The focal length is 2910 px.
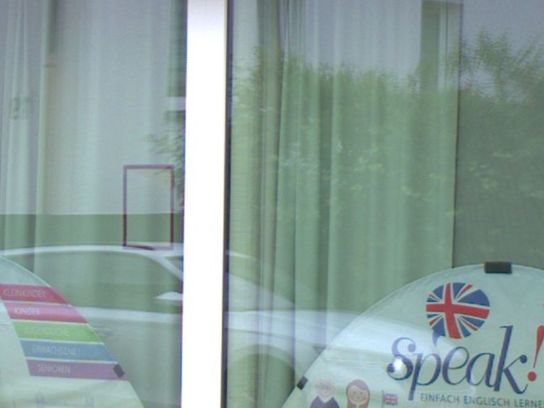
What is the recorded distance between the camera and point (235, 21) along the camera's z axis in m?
10.9

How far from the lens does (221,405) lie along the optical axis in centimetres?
1082

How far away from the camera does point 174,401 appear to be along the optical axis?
36.9 ft

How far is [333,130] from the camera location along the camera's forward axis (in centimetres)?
1081

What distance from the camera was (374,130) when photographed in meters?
10.7

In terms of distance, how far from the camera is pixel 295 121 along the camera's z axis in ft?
36.1
